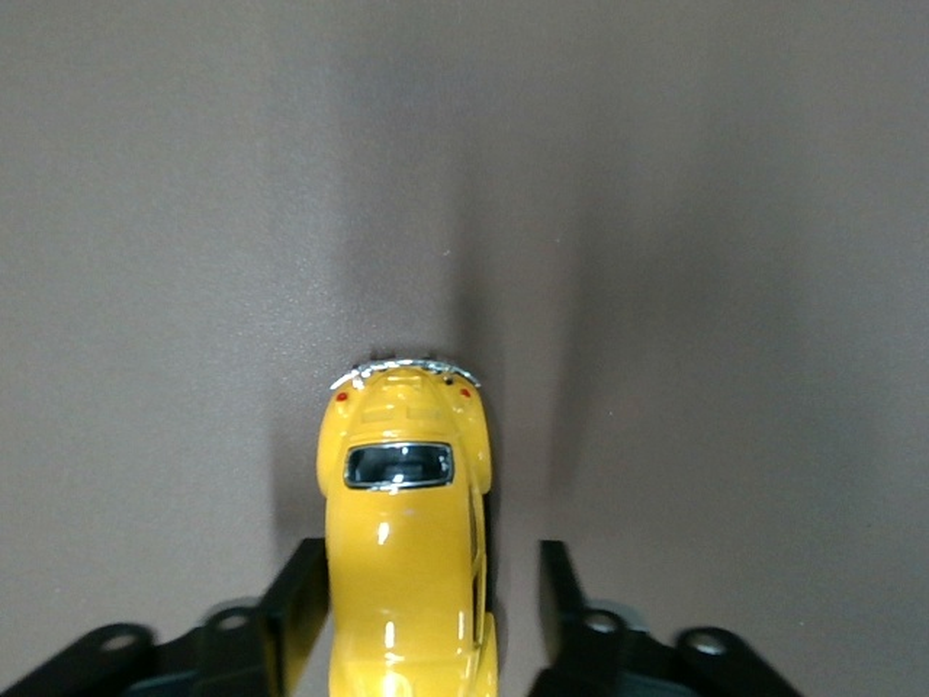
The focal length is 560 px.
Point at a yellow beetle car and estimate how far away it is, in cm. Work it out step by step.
Position in the image: (404, 471)
Endpoints: (326, 531), (484, 526)
Size in the image = √((484 - 326)² + (531 - 526)²) = 158 px
Real size ≈ 3.9 cm
Distance from the camera = focal length · real size / size in the image = 560 · 3.9 / 158 = 13.8 cm
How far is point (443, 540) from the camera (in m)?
0.132
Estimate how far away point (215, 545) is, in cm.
15.9
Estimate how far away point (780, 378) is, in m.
0.160
